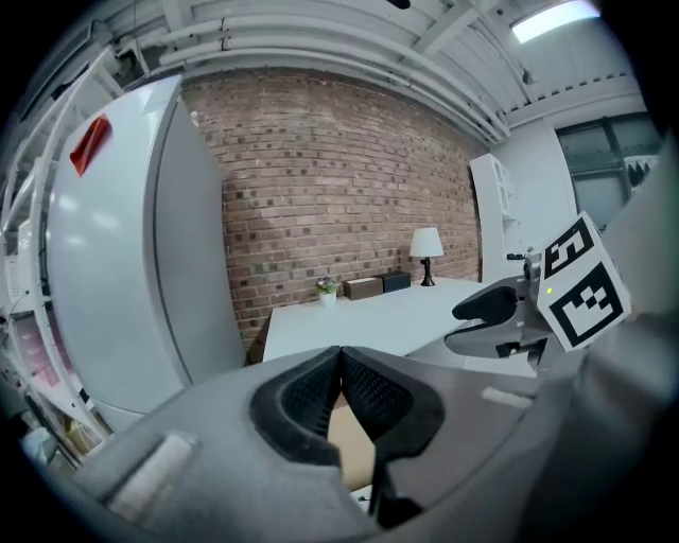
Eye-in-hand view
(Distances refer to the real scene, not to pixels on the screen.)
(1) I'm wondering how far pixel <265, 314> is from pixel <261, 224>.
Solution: roughly 19.5 in
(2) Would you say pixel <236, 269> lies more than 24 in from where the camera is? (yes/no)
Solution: yes
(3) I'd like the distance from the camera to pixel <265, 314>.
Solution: roughly 32.8 in
